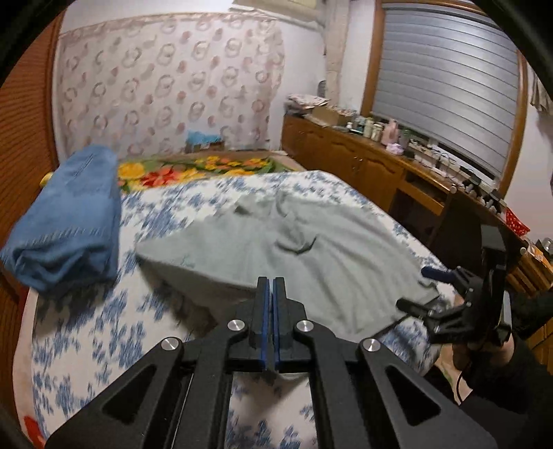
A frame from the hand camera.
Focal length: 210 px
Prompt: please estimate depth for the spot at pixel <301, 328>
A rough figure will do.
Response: The camera is separated from the spot at pixel <301, 328> by 8cm.

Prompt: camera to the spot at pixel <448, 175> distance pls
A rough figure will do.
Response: The camera is separated from the spot at pixel <448, 175> by 111cm.

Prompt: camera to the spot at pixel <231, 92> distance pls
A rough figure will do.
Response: Along the camera's viewing axis, the spot at pixel <231, 92> is 169cm out.

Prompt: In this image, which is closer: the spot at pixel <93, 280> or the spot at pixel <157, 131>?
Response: Weighing the spot at pixel <93, 280> against the spot at pixel <157, 131> for camera distance, the nearer is the spot at pixel <93, 280>.

